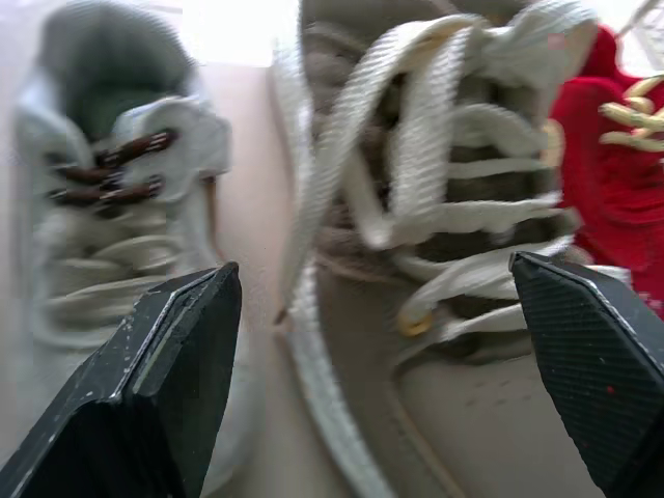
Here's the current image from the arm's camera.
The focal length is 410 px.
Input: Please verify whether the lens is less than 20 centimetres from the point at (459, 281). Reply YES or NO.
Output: YES
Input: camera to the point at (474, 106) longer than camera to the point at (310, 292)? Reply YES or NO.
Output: NO
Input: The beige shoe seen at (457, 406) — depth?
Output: approximately 14.2 centimetres
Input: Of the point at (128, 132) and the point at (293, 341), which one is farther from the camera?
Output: the point at (293, 341)
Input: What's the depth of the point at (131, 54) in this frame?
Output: approximately 13.5 centimetres
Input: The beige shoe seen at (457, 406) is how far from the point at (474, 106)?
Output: approximately 10.0 centimetres
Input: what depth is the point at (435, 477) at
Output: approximately 13.5 centimetres
